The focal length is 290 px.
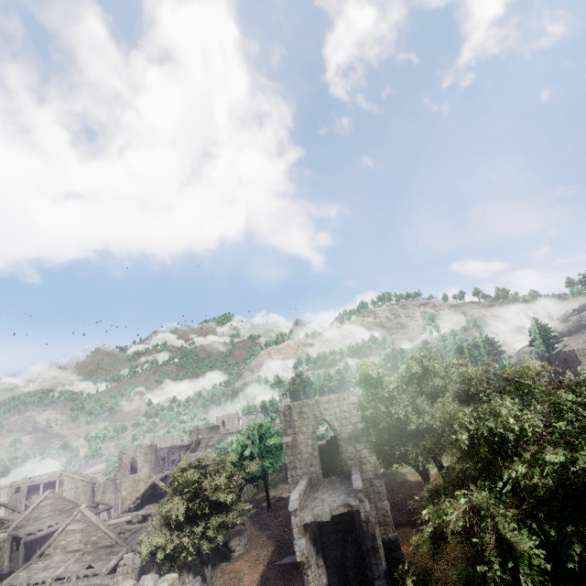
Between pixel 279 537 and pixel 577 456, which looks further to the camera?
pixel 279 537

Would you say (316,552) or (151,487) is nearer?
(316,552)

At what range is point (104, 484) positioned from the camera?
2112 inches

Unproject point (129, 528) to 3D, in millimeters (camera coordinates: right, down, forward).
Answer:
(-15357, 22154, 27531)

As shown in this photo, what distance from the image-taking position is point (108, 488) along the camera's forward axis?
2100 inches

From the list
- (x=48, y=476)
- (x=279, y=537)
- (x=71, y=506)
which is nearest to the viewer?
(x=279, y=537)

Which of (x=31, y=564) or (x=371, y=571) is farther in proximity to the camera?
(x=31, y=564)

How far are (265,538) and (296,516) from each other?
1286 centimetres

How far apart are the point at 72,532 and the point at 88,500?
4331cm

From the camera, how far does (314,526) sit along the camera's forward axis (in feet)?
55.0

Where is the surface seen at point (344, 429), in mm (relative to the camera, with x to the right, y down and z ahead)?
(3559, 9417, 20156)

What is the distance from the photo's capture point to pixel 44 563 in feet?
76.9

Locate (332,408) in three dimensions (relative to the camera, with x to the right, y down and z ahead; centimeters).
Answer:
(282, 820, 2075)

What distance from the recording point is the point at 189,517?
19219mm

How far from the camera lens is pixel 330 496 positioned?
16.2 metres

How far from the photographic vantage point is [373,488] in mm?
18719

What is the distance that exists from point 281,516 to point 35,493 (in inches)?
2197

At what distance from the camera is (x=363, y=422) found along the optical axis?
18.9 m

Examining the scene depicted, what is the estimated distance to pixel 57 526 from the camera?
117 ft

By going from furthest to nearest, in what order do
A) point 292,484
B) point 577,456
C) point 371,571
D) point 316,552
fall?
point 292,484, point 316,552, point 371,571, point 577,456

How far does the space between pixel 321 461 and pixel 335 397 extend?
7.60 metres

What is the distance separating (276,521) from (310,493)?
12.2 metres

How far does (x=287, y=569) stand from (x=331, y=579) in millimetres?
3338
